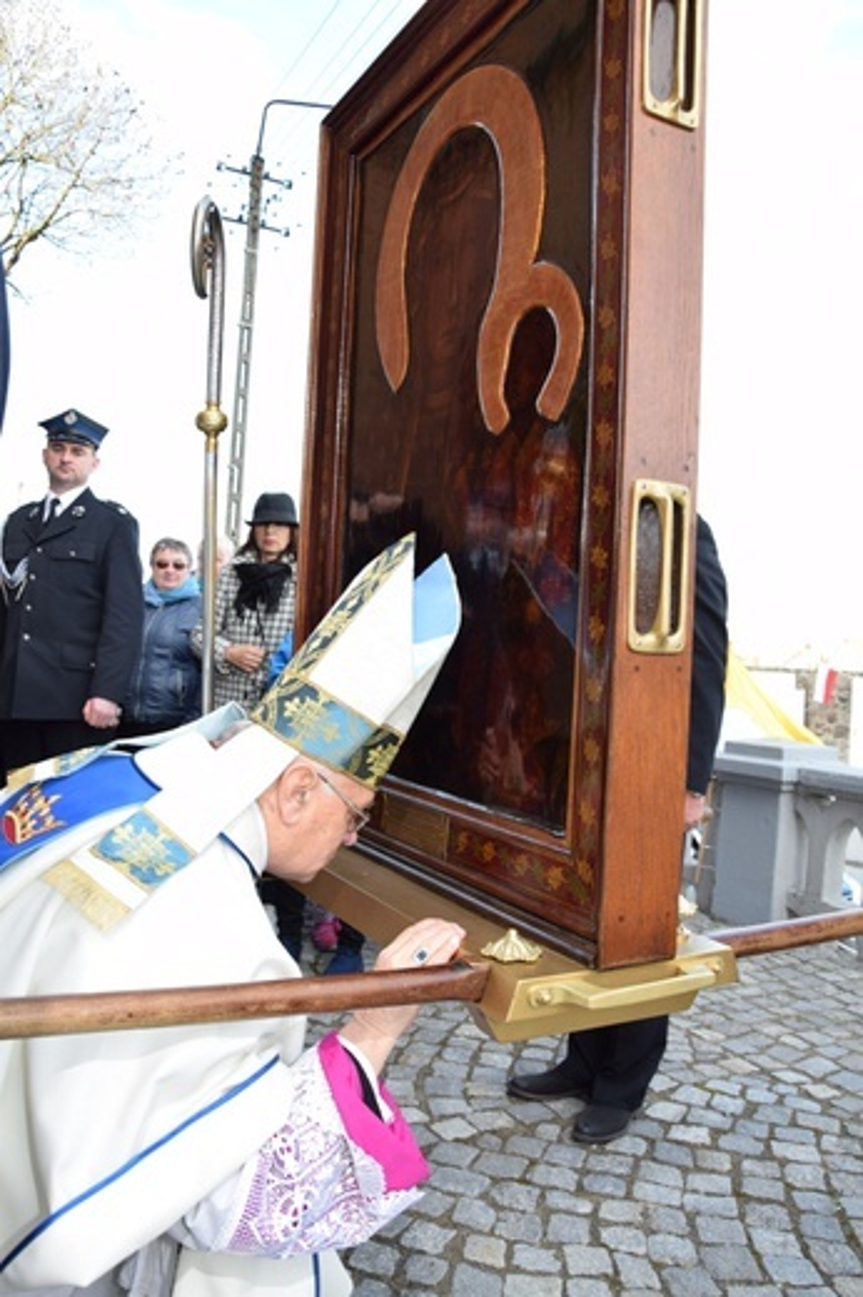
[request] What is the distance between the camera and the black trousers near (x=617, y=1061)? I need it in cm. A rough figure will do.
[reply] 455cm
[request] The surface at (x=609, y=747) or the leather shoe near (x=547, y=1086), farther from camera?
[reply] the leather shoe near (x=547, y=1086)
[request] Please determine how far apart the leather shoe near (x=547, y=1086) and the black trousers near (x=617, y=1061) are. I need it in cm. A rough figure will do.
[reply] 28cm
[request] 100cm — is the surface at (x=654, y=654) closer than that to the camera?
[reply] no
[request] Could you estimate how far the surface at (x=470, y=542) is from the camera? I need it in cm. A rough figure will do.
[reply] 318cm
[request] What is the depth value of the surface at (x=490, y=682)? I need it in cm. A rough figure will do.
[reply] 314cm
